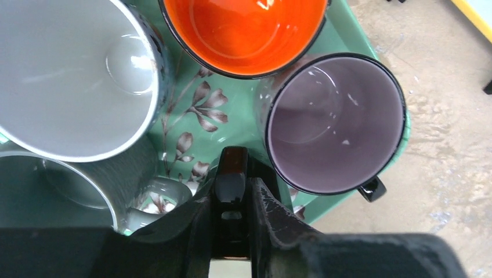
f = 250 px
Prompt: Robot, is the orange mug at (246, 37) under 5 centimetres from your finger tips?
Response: no

